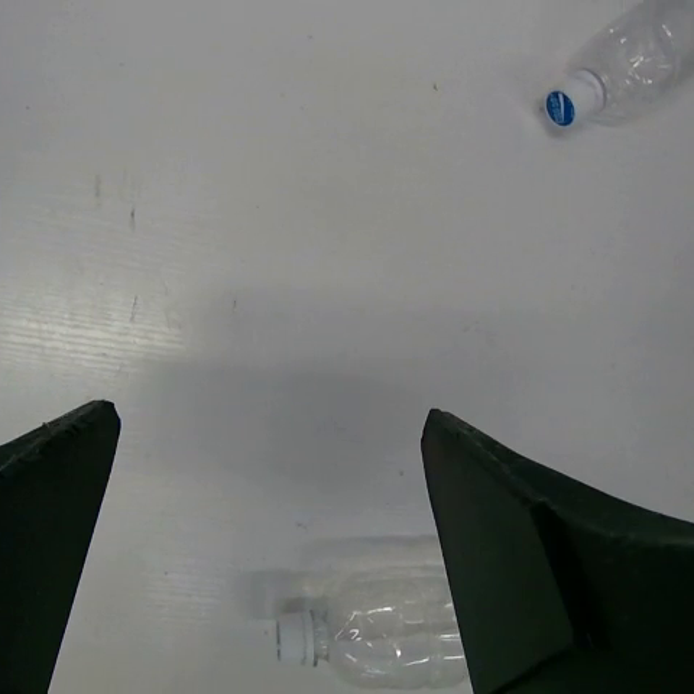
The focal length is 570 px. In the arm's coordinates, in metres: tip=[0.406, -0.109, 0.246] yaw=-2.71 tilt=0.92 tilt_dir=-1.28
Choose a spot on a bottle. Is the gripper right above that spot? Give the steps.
Bottle: at (661, 42)
Going straight down, the gripper lands at: (219, 385)
Offset right in the image ≈ 0.273 m
Offset up in the image ≈ 0.221 m
Image right, in the arm's axes = (cos(yaw), sin(yaw)) = (cos(-2.71), sin(-2.71)) = (-0.908, -0.418)
Image up, in the arm's axes = (-sin(yaw), cos(yaw)) = (0.418, -0.908)
Move = offset right * image right + offset up * image up = 0.273 * (-0.908, -0.418) + 0.221 * (0.418, -0.908) = (-0.156, -0.315) m
Target = tip + move = (0.406, -0.109) + (-0.156, -0.315) = (0.250, -0.424) m
Distance to move = sqrt((-0.156)^2 + (-0.315)^2) = 0.352 m
Lined up (within 0.02 m)? 0.352 >= 0.02, so no
